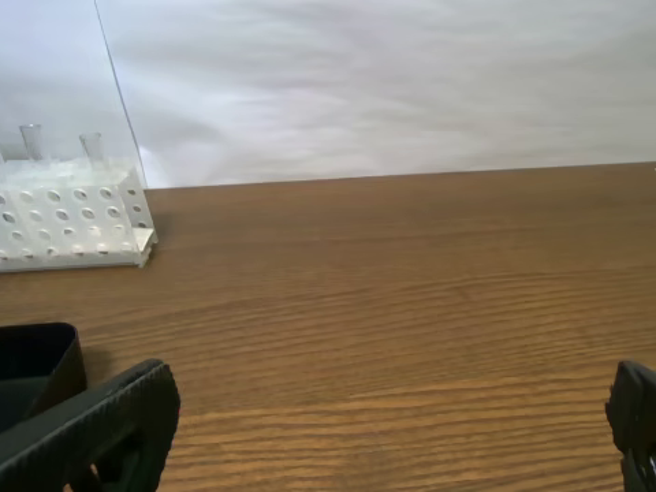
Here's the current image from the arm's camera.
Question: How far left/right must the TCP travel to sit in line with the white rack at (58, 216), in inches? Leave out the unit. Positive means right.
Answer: -12.7

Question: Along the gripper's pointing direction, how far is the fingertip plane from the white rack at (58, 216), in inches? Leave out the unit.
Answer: 10.4

